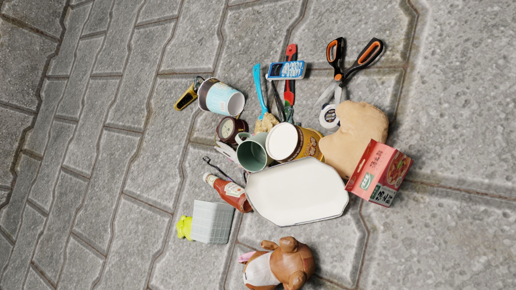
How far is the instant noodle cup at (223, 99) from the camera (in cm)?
113.2
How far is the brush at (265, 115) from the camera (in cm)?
104.4
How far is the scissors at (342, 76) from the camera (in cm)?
90.1
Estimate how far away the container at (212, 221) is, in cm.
103.5
